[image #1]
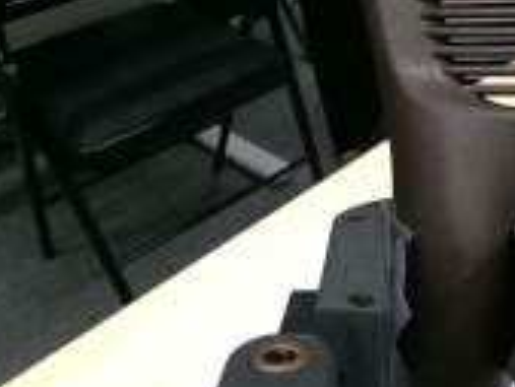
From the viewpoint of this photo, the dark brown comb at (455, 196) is 0.3 feet away.
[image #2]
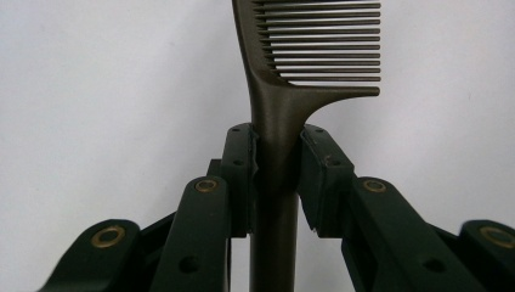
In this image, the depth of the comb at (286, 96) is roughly 0.3 feet.
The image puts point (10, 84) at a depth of 0.6 feet.
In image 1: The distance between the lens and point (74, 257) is 5.0 feet.
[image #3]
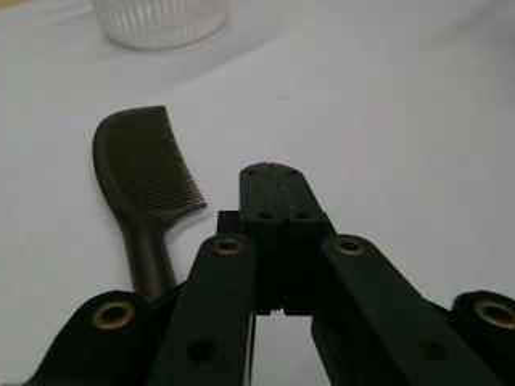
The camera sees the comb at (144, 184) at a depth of 0.6 feet.
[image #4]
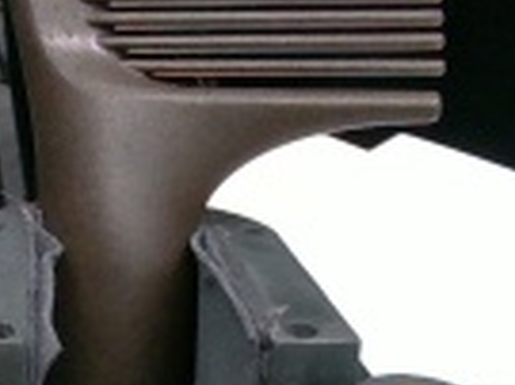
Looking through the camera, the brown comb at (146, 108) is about 0.3 feet away.
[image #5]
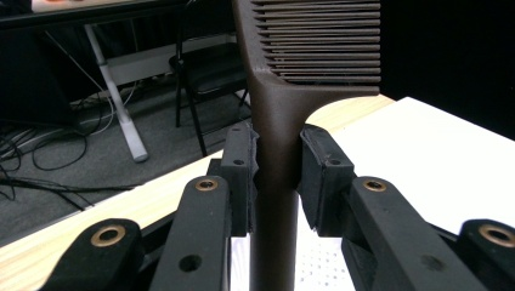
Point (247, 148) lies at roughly 0.3 feet from the camera.
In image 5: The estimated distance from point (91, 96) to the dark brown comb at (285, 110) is 6.4 feet.
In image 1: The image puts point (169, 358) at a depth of 1.1 feet.
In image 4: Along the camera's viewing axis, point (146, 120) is 0.3 feet out.
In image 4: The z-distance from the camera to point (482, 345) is 1.3 feet.
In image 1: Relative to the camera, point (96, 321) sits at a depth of 4.4 feet.
